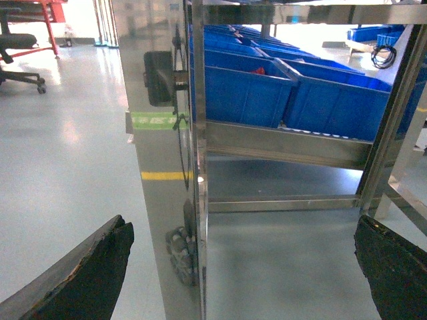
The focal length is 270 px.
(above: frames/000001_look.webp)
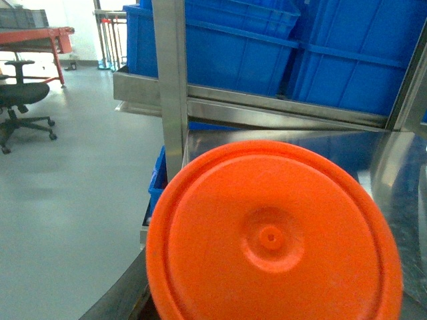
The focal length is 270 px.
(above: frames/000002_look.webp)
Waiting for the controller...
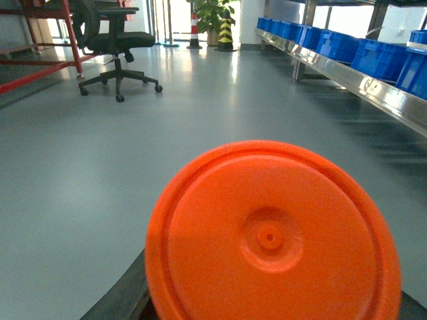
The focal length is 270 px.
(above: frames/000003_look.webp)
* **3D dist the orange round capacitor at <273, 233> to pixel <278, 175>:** 14 mm
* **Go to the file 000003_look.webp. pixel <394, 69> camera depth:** 1242 mm
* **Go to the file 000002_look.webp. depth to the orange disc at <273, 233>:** 66 mm
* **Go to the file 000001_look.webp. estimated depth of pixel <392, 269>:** 81 mm
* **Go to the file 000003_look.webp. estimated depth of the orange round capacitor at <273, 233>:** 66 mm
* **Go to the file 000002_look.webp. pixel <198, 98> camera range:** 732 mm
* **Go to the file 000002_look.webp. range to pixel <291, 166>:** 66 mm
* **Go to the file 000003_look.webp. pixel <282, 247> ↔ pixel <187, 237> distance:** 23 mm
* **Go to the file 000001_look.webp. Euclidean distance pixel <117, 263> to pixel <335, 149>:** 902 mm
